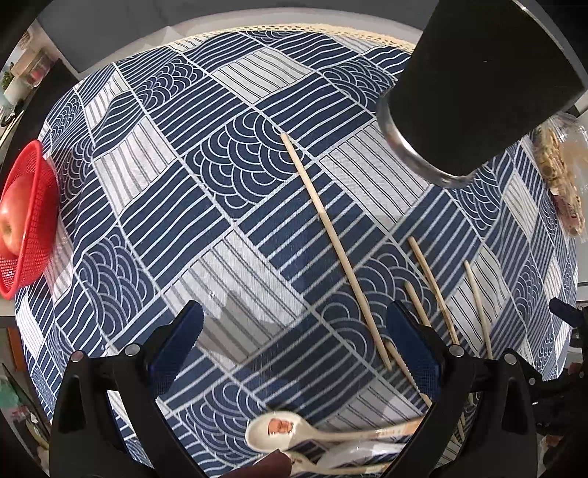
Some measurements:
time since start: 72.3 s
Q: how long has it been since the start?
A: it's been 72.3 seconds since the start.
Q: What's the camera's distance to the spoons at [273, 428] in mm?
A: The camera depth at the spoons at [273, 428] is 126 mm.
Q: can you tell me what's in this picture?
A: a gripper is over a table with thin wooden sticks, some spoons, a dark cylindrical container and a red basket at the edge.
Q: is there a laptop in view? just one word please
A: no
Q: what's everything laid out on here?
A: a patterned cloth
